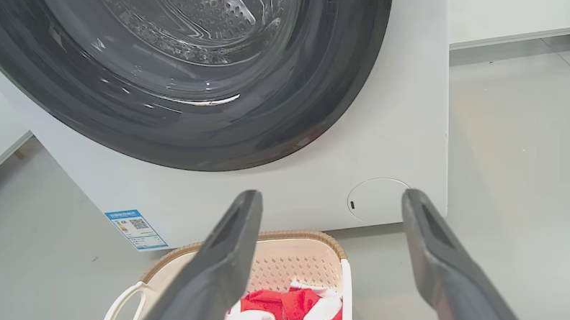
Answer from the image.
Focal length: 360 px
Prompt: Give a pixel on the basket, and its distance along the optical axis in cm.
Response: (287, 262), 50.0 cm

